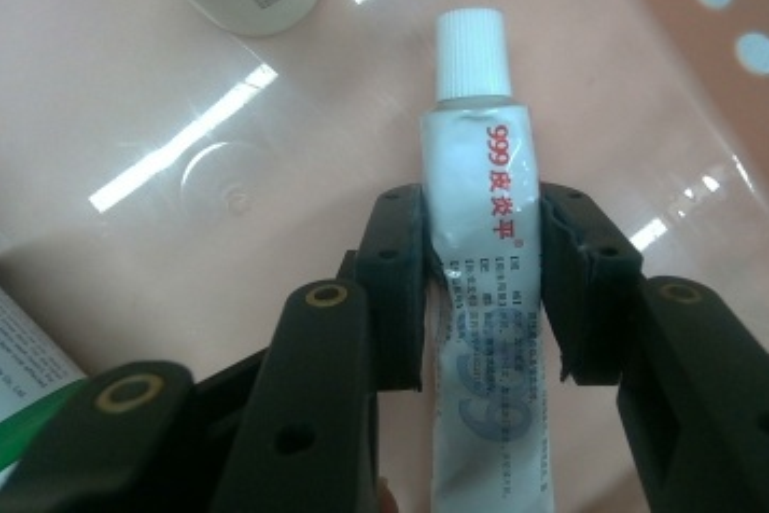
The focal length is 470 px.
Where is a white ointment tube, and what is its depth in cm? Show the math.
Position in the image: (483, 179)
Opposite edges: (433, 262), (539, 260)
Apparent span = √((539 − 433)² + (262 − 260)²) = 106 px
Real span ≈ 2.0 cm
Distance from the camera = focal length × real span ÷ apparent span = 470 × 2.0 ÷ 106 = 8.9 cm
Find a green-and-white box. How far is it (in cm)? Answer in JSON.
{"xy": [24, 361], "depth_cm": 8.4}
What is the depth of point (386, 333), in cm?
7.9
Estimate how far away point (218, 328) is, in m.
0.109
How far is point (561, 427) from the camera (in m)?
0.117
